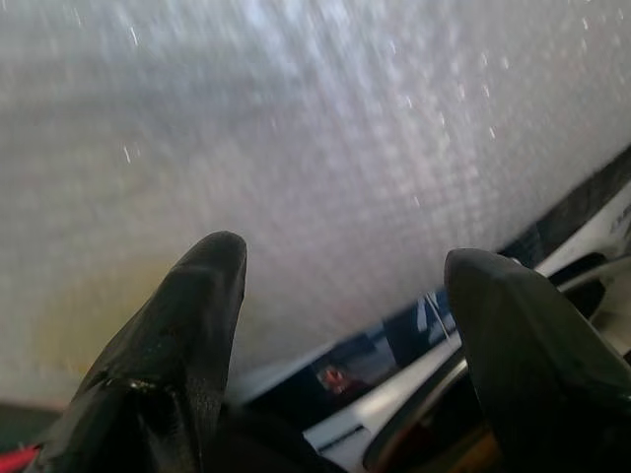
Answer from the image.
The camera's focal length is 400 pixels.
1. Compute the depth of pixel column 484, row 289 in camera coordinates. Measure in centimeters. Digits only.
8.0
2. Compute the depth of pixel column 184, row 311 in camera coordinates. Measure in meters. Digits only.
0.065
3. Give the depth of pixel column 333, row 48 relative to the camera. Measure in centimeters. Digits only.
11.4
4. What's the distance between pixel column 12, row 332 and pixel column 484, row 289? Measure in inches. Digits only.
5.8
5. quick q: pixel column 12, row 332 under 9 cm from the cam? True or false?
false
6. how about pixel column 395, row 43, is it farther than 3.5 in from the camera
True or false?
true
